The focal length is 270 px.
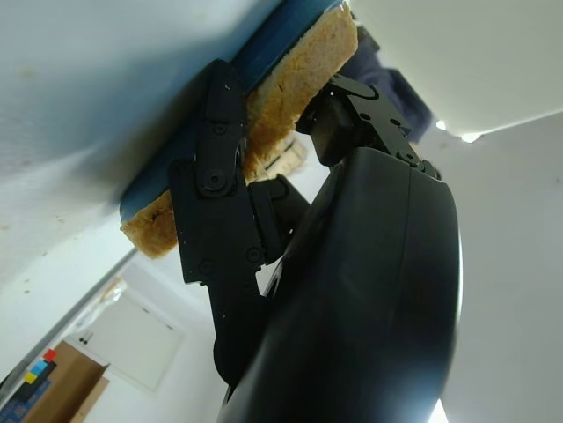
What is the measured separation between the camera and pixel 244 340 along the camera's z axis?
0.069 metres

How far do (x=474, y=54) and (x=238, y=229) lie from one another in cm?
22.4

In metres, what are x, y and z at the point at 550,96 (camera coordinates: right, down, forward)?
(0.191, -0.077, 0.176)

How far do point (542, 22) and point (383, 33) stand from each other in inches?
4.10

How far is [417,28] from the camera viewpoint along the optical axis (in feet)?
0.653

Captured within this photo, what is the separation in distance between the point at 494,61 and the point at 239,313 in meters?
0.239

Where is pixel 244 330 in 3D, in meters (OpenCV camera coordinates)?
(-0.008, 0.032, 0.070)

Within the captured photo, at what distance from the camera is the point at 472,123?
0.228 metres

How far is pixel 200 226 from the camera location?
0.075m

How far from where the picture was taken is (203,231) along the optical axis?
7.5cm

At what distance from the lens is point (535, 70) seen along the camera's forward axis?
171 mm

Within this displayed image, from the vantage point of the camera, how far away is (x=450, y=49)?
0.641 feet

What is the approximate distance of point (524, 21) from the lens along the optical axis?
15.6 centimetres

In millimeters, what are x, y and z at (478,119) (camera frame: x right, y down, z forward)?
(173, -75, 222)

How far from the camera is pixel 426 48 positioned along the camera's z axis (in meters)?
0.206
